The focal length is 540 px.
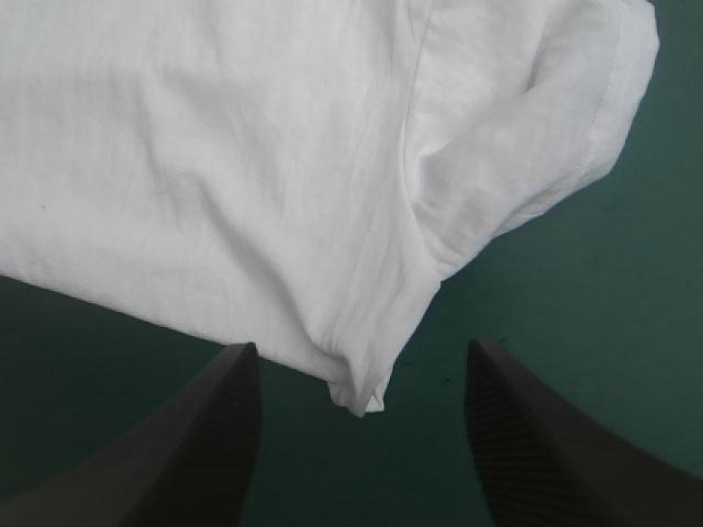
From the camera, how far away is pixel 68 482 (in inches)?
2.76

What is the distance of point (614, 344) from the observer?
254mm

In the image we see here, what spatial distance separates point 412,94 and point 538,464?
202mm

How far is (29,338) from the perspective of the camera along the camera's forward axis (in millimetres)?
290

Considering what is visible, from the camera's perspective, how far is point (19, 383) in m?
0.292

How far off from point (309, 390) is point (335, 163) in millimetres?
114

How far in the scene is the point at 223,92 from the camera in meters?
0.267

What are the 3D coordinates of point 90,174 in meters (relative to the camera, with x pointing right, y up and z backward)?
(-0.132, 0.033, -0.278)

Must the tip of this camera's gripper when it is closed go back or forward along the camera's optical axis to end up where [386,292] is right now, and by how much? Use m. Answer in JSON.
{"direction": "forward", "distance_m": 0.136}

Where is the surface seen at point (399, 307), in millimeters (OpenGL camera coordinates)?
(23, -33, -256)

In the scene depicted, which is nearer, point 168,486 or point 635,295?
point 168,486

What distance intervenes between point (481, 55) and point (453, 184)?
0.064 m

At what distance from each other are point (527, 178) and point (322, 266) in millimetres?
101

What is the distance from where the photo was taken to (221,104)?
26.7cm

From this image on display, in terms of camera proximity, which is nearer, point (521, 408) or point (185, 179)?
point (521, 408)

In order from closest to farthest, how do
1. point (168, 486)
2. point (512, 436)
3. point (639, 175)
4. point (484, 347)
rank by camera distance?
point (168, 486) → point (512, 436) → point (484, 347) → point (639, 175)

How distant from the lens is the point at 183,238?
269 mm

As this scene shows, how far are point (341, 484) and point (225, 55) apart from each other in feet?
0.722

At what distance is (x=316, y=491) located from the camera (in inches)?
10.84

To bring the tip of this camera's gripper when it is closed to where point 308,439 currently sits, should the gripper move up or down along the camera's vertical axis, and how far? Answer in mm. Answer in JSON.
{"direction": "down", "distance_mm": 70}

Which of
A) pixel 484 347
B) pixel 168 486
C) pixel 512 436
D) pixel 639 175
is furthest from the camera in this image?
pixel 639 175

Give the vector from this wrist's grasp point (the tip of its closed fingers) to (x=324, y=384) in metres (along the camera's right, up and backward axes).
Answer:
(-0.014, -0.041, -0.149)

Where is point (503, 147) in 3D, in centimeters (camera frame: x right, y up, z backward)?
(6.4, 3.8, -22.7)

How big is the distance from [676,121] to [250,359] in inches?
8.88

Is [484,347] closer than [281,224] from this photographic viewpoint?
Yes

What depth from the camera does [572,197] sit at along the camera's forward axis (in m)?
0.253

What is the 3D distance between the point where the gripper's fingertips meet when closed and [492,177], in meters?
0.132
